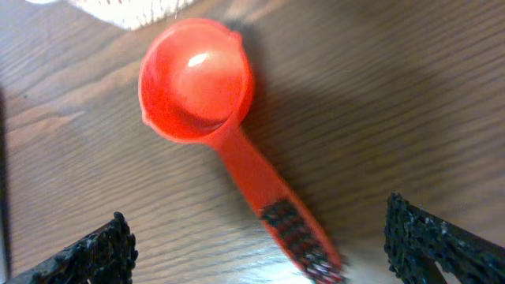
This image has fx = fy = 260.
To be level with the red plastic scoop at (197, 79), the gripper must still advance 9 cm.
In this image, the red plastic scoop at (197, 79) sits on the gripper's left.
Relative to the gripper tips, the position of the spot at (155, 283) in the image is lower.
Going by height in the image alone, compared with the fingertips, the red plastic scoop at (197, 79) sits higher.
